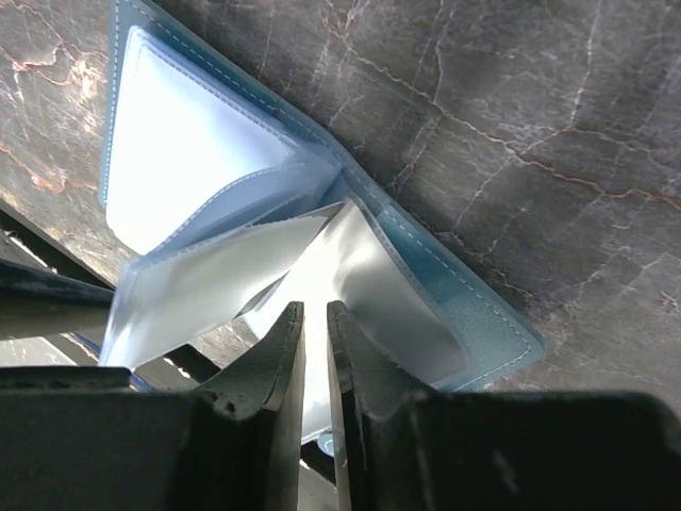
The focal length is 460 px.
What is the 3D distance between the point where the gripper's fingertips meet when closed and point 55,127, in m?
0.144

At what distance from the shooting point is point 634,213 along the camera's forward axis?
107 millimetres

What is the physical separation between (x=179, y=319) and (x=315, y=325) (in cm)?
5.7

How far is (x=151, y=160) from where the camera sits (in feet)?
0.510

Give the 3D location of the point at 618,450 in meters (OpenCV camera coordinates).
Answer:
(0.019, 0.013, 0.031)

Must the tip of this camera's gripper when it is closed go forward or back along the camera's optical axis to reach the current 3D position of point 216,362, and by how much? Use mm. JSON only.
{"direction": "forward", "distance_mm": 102}

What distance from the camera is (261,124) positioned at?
12.7 cm

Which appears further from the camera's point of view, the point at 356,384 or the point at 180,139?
the point at 180,139

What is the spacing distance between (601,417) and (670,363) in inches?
4.55

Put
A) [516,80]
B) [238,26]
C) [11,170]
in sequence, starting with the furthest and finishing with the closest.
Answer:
[11,170], [238,26], [516,80]

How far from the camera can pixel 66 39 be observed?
0.160m

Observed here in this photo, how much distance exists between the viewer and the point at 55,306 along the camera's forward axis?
0.094m

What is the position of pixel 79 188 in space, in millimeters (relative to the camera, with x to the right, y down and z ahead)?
(-125, -32, 213)

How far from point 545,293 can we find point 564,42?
0.065 meters

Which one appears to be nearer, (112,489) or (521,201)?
(112,489)

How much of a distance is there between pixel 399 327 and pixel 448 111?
6.9 centimetres

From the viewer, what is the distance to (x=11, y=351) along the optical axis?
402 millimetres

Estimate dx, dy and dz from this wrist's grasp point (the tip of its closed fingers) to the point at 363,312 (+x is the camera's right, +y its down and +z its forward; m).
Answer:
(0.015, 0.001, 0.003)

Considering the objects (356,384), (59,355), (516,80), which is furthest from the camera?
(59,355)

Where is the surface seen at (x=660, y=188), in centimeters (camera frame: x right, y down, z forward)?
(6.9, -1.4, 10.1)

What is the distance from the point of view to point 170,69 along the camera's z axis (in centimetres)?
13.2

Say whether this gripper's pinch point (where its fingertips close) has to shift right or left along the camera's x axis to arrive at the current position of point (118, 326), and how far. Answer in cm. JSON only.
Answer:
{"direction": "left", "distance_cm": 4.4}

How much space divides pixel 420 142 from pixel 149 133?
0.089 meters

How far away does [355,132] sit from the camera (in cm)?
12.8

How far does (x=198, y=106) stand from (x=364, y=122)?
0.049 meters

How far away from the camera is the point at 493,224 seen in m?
0.124

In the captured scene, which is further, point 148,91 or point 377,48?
point 148,91
